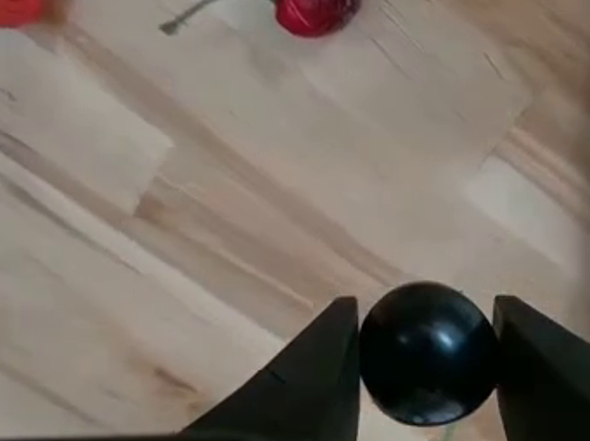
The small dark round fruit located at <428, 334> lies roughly 18 mm from the fingertips.
